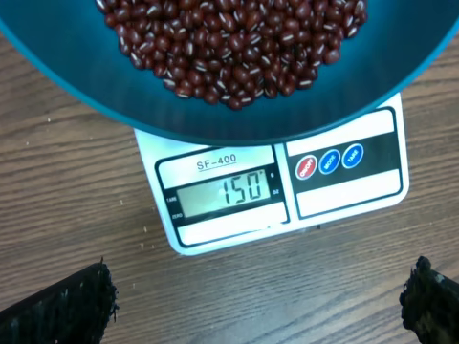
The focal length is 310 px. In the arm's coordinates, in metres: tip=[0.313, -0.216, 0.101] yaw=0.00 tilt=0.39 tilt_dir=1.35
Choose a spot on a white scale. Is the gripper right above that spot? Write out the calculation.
White scale: at (240, 195)
Spot straight below the gripper: (250, 216)
Error right in the picture: about -0.006 m
Error up in the picture: about 0.013 m
Picture right, in the arm's axes = (cos(yaw), sin(yaw)) = (cos(0.00), sin(0.00)) = (1.000, 0.000)
Picture up, in the arm's axes = (-sin(yaw), cos(yaw)) = (0.000, 1.000)
Move = error right * picture right + error up * picture up = -0.006 * (1.000, 0.000) + 0.013 * (0.000, 1.000) = (-0.006, 0.013) m
Target = tip + move = (0.313, -0.216) + (-0.006, 0.013) = (0.307, -0.203) m
Length of the move = sqrt((-0.006)^2 + 0.013^2) = 0.014 m
Lined up (within 0.02 m)? 0.014 < 0.02, so yes
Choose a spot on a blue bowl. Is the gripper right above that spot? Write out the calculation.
Blue bowl: at (55, 29)
Spot straight below the gripper: (250, 216)
Error right in the picture: about -0.072 m
Error up in the picture: about 0.082 m
Picture right, in the arm's axes = (cos(yaw), sin(yaw)) = (cos(0.00), sin(0.00)) = (1.000, 0.000)
Picture up, in the arm's axes = (-sin(yaw), cos(yaw)) = (0.000, 1.000)
Move = error right * picture right + error up * picture up = -0.072 * (1.000, 0.000) + 0.082 * (0.000, 1.000) = (-0.072, 0.082) m
Target = tip + move = (0.313, -0.216) + (-0.072, 0.082) = (0.241, -0.134) m
Length of the move = sqrt((-0.072)^2 + 0.082^2) = 0.109 m
Lined up (within 0.02 m)? 0.109 >= 0.02, so no
